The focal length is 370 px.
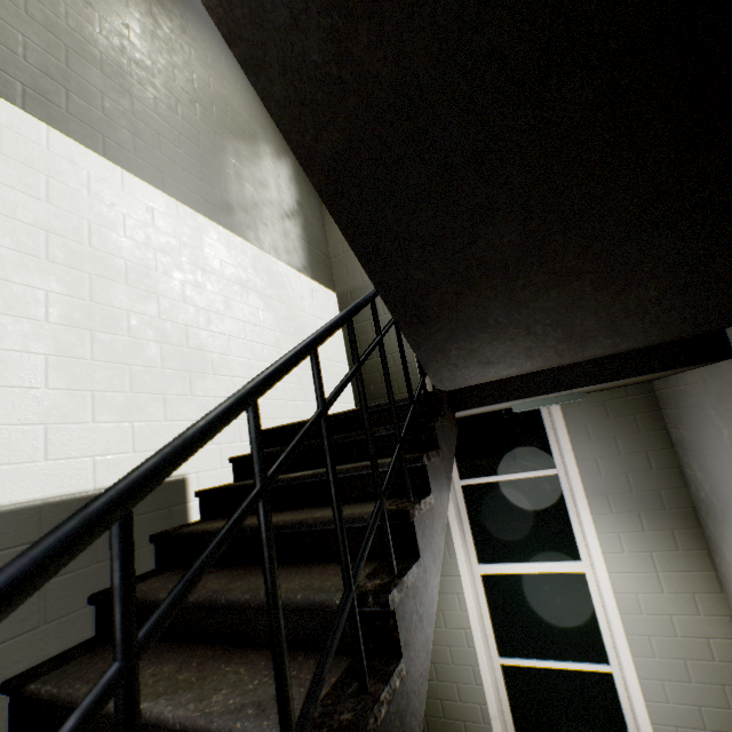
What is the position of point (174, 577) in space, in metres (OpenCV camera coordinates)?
(-0.90, 0.99, 1.72)

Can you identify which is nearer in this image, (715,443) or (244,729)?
(244,729)

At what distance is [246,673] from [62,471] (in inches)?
49.9

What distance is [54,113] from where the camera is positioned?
2078mm

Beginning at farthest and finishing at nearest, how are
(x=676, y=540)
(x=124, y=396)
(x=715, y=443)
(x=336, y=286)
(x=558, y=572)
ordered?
(x=336, y=286) → (x=558, y=572) → (x=676, y=540) → (x=715, y=443) → (x=124, y=396)

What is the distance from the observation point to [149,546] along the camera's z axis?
196 cm

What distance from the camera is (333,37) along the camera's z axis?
101cm

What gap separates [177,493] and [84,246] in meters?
1.51

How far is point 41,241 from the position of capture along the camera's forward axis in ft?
6.10

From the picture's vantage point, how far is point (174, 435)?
226cm

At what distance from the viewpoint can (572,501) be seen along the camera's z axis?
3.62m

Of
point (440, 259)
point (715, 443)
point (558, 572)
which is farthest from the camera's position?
point (558, 572)

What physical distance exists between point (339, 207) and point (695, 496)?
3645 mm

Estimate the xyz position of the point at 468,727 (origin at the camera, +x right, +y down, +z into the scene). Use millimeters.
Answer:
(1018, 3599, 3639)

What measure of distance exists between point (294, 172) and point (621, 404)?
452 cm

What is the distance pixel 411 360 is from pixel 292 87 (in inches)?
134

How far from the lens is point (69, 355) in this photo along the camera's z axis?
1.84m

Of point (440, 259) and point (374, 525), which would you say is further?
point (440, 259)

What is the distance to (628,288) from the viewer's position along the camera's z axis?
1.59 m

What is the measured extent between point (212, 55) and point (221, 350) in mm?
3132

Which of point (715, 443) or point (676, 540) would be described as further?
point (676, 540)

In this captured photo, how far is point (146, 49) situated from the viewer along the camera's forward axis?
286 centimetres

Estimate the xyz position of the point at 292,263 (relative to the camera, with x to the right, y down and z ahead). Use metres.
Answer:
(-0.82, -1.13, 4.05)
